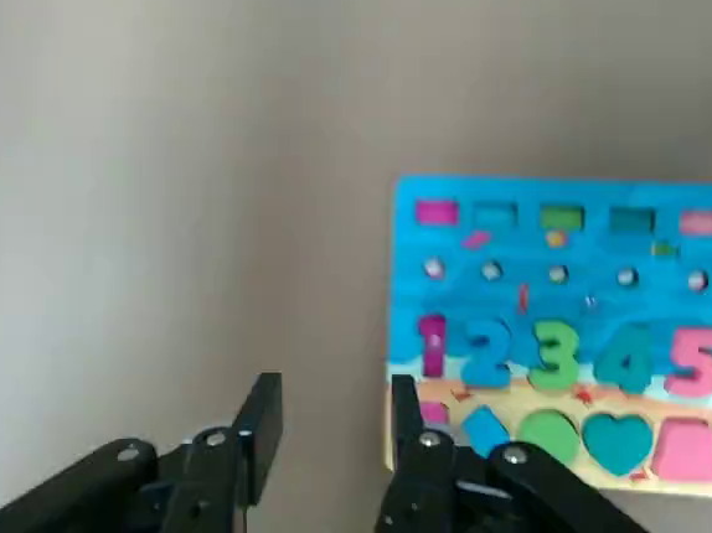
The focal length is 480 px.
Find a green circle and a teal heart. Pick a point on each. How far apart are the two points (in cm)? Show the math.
Green circle: pixel (550, 436), depth ≈ 27.9 cm
Teal heart: pixel (618, 444), depth ≈ 27.5 cm
Offset across the image ≈ 3.9 cm
Depth offset = 27.9 − 27.5 = 0.4 cm
Straight-line distance = √(offset across the image² + depth offset²) = √(3.9² + 0.4²) = 3.9 cm
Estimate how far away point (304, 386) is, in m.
0.296
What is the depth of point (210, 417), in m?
0.303
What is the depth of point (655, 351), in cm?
27.4
